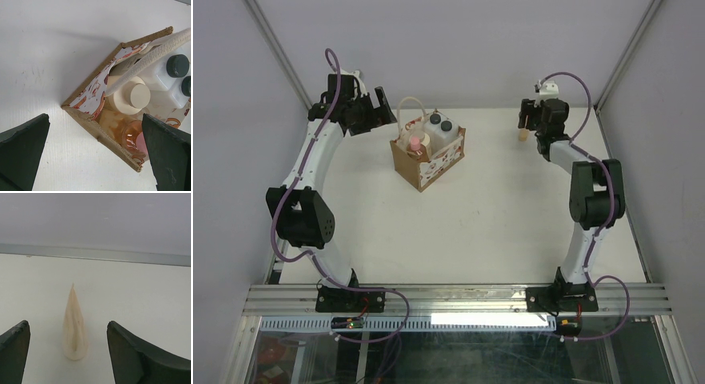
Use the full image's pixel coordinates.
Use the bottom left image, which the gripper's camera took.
How big is the gap between the gripper tips and the standing tan tube at x=74, y=330? I estimate 0.132 meters.
